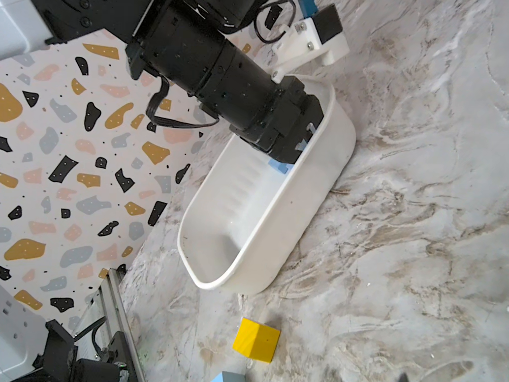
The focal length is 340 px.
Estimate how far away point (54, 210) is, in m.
0.67
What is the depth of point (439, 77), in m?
0.35
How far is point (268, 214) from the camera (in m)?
0.33
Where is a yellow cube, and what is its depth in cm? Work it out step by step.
Pixel: (257, 339)
Opposite edges: (236, 334), (275, 348)
Apparent size = √((275 − 236)² + (348 − 334)²) = 41 px
Real size ≈ 4.0 cm
Depth = focal length × real size / apparent size = 340 × 4.0 / 41 = 33.2 cm
